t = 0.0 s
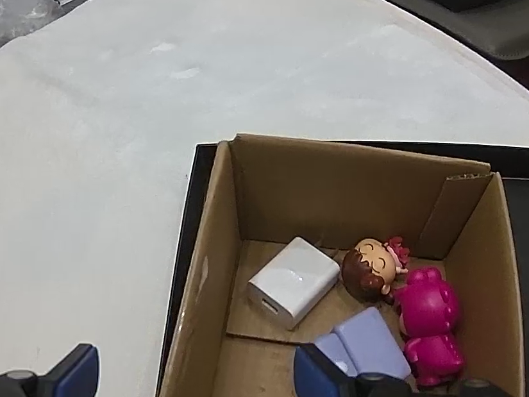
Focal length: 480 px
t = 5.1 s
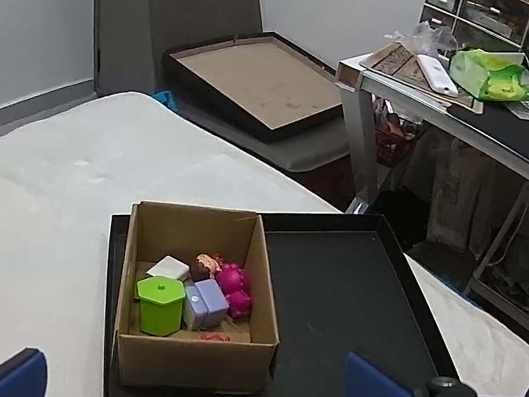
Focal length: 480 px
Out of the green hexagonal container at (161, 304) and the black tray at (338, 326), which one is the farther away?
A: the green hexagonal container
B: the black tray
B: the black tray

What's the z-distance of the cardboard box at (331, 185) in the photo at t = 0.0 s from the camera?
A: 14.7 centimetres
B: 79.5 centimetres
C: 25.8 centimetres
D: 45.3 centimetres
C: 25.8 centimetres

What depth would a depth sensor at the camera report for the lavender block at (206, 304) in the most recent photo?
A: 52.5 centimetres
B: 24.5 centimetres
A: 52.5 centimetres

